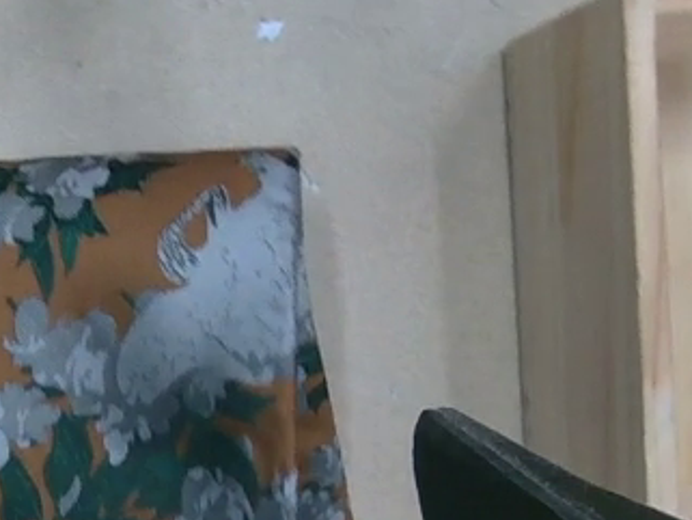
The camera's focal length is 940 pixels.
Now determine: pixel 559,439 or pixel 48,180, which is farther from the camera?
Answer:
pixel 559,439
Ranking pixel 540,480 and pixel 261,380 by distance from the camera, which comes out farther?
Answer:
pixel 261,380
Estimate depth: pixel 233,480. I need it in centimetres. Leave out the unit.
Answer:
16
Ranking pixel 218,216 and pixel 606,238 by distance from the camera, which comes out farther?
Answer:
pixel 606,238
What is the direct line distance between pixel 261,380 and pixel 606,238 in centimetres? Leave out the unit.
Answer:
8
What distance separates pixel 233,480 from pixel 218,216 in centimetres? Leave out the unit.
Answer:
5
